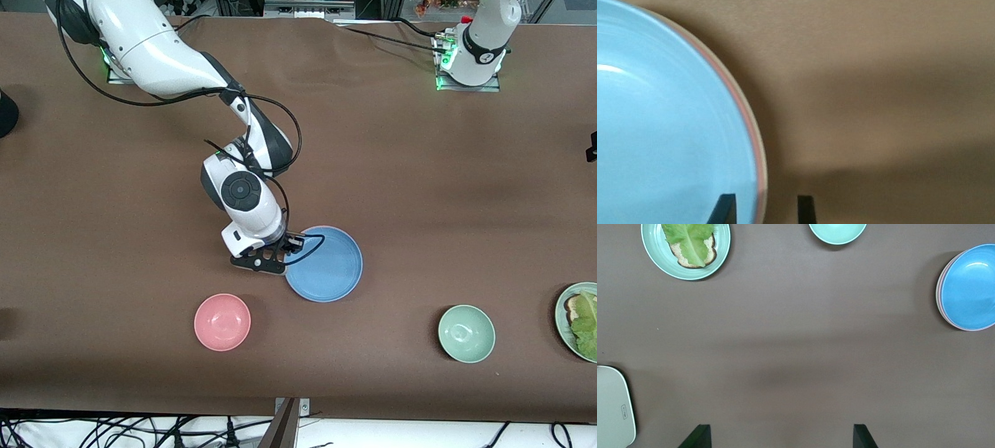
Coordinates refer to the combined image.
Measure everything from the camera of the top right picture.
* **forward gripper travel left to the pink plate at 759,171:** 2.4 cm.
